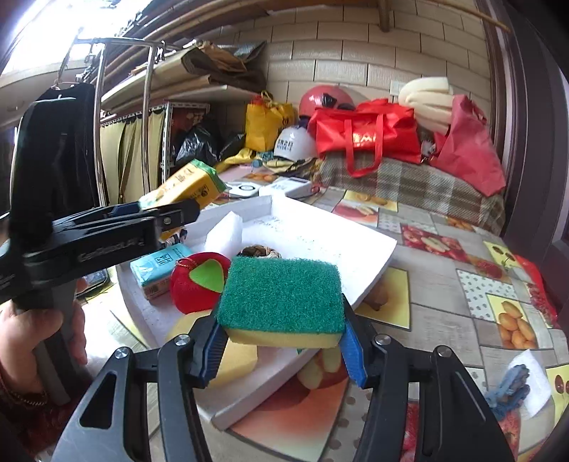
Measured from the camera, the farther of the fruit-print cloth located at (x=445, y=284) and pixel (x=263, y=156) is pixel (x=263, y=156).
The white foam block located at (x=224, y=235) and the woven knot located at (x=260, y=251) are 47 millimetres apart.
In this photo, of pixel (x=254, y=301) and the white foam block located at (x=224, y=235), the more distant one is the white foam block located at (x=224, y=235).
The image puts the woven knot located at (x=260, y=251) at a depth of 261 millimetres.
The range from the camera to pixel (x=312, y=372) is 152 millimetres.
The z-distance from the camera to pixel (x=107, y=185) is 1204 millimetres.
